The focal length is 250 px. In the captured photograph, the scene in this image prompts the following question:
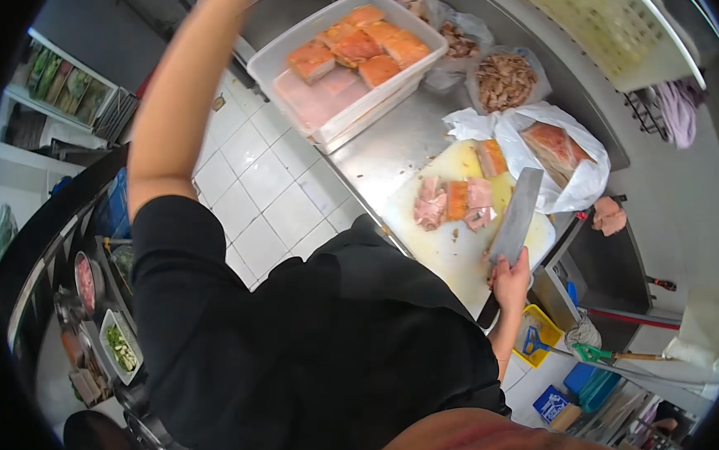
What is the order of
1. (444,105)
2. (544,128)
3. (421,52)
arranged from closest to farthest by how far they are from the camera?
(421,52)
(544,128)
(444,105)

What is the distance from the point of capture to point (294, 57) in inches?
18.57

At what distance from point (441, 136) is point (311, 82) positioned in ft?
1.224

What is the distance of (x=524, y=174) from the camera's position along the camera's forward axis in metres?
0.409

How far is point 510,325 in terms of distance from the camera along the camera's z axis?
1.179 ft

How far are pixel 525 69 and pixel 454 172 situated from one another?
36.9 centimetres

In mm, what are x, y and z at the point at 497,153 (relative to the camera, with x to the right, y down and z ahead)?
(316, -163, 504)

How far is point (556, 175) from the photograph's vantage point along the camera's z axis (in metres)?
0.541

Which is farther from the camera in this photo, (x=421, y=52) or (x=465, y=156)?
(x=465, y=156)

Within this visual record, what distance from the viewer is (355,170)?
0.631m

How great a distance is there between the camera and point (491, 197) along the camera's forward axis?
1.833 ft

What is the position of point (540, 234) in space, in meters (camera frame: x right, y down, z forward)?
(0.475, 0.032, 0.548)

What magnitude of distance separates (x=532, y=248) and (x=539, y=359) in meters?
1.087

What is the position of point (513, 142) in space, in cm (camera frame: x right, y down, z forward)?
(40.1, -21.2, 54.9)

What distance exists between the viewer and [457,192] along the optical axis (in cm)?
53.0

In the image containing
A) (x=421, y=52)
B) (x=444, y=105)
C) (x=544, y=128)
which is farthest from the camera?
(x=444, y=105)

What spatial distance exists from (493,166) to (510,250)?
0.206 meters

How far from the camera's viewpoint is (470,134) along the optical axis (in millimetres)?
563

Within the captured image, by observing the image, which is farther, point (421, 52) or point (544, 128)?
point (544, 128)

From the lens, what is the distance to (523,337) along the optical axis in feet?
3.910

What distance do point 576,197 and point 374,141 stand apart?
0.563 meters

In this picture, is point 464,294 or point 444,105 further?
point 444,105

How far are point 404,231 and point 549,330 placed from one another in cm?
133.1
